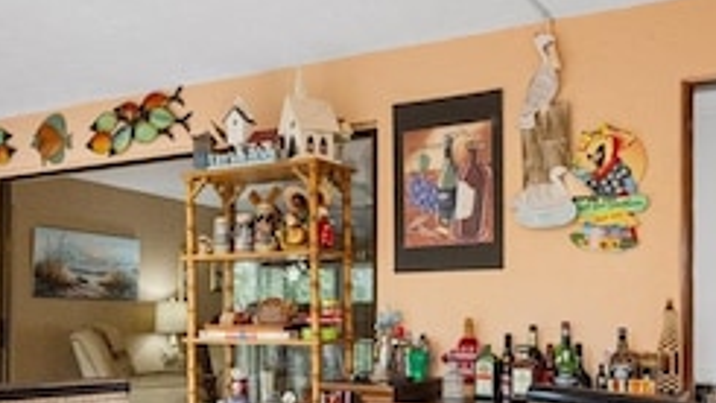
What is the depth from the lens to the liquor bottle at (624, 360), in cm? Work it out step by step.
Opposite edges: (623, 327), (623, 392)
Real span across the view ≈ 25.1 cm
Span in the image = 392 − 327 = 65 px
Focal length ≈ 770 px
Distance = focal length × real span / span in the image = 770 × 25.1 / 65 = 297.3 cm
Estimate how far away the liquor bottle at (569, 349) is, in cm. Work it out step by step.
Opposite edges: (566, 320), (573, 385)
Real span across the view ≈ 26.1 cm
Span in the image = √((573 − 566)² + (385 − 320)²) = 65 px
Distance = focal length × real span / span in the image = 770 × 26.1 / 65 = 309.2 cm
